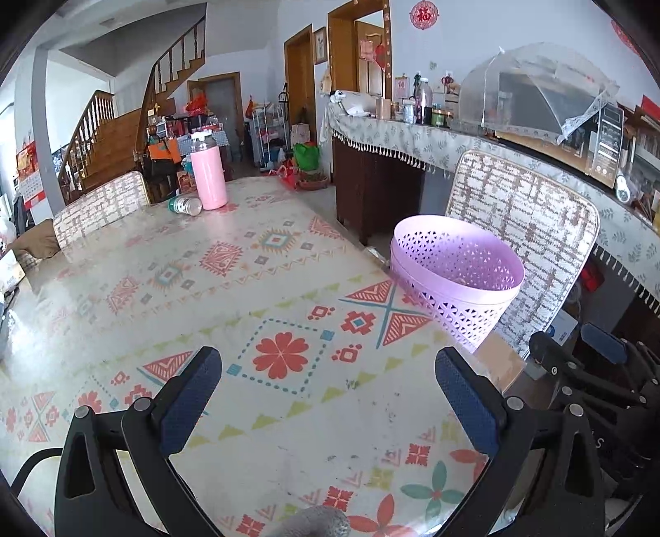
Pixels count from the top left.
Question: Is the spot at (251, 318) or is the spot at (377, 134) the farther one from the camera?
Answer: the spot at (377, 134)

Question: Tell me by how much the spot at (154, 178) is farther from the camera than the spot at (470, 171). Give it in millimeters.
Answer: about 1492 millimeters

Question: Can you tell me which is farther away, the spot at (356, 426) or the spot at (532, 229)?
Answer: the spot at (532, 229)

Question: Less than 190 millimeters from the camera: is that where the spot at (150, 262) is? True or false?
Answer: false

Question: Kindly provide the distance between the spot at (470, 171) and the spot at (150, 262). Give it in millimeters.
Answer: about 760 millimeters

Question: How far is it from the spot at (356, 426) over to the spot at (154, 178) (millimeters)?
Answer: about 2859 millimeters

